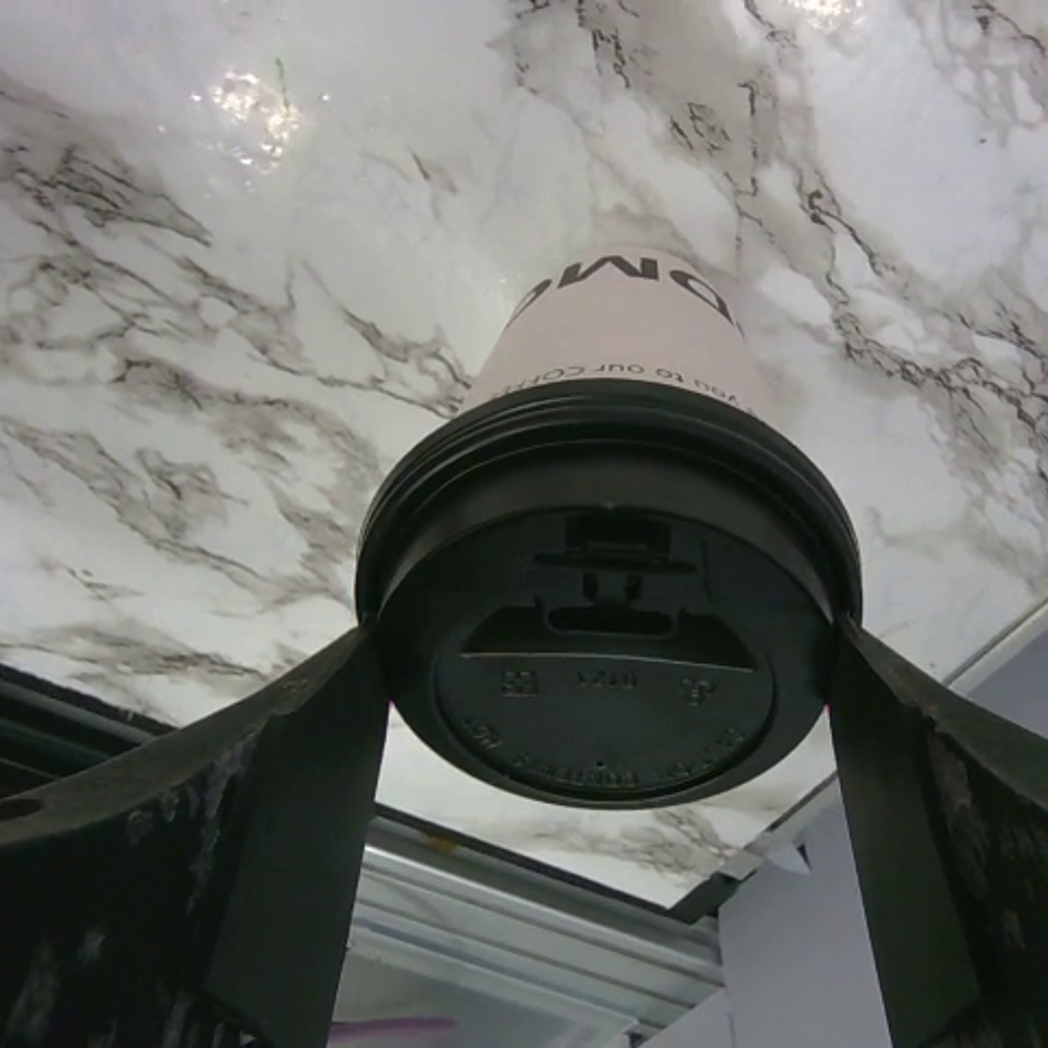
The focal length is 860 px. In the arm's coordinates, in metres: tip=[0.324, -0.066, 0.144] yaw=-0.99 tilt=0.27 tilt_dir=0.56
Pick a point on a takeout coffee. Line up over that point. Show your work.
Takeout coffee: at (608, 612)
Where the gripper would land: (610, 641)
Error right in the image ≈ 0.000 m
Error up in the image ≈ 0.015 m
Image right, in the arm's axes = (cos(yaw), sin(yaw)) = (cos(-0.99), sin(-0.99)) = (0.549, -0.836)
Image up, in the arm's axes = (-sin(yaw), cos(yaw)) = (0.836, 0.549)
Move = error right * image right + error up * image up = 0.000 * (0.549, -0.836) + 0.015 * (0.836, 0.549) = (0.013, 0.008) m
New position = tip + move = (0.324, -0.066) + (0.013, 0.008) = (0.337, -0.058) m
Distance to move = sqrt(0.013^2 + 0.008^2) = 0.015 m
Lined up before moving (within 0.02 m)? 0.015 < 0.02, so yes
